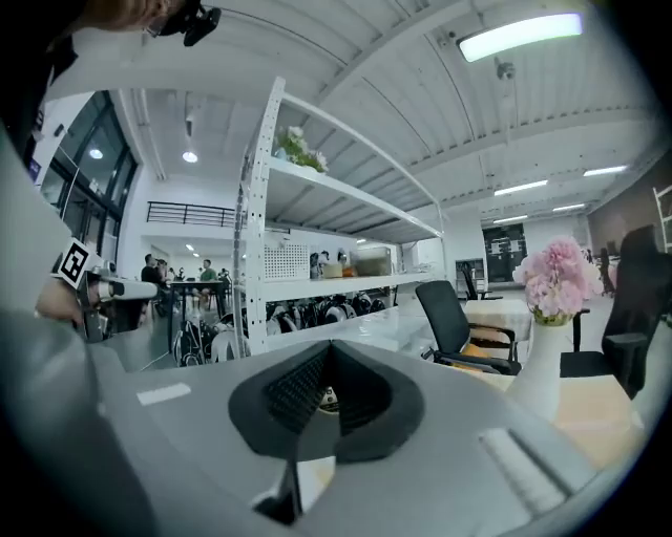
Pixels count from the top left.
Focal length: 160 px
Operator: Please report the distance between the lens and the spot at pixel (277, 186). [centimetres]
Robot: about 63.2 centimetres
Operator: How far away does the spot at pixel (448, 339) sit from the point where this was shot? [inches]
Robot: about 27.4 inches
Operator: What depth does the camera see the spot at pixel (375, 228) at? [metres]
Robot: about 1.310 metres
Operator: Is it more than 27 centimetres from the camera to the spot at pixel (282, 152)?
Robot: yep
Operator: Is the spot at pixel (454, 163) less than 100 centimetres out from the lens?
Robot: nope
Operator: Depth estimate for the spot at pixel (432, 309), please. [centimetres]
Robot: about 74.6 centimetres
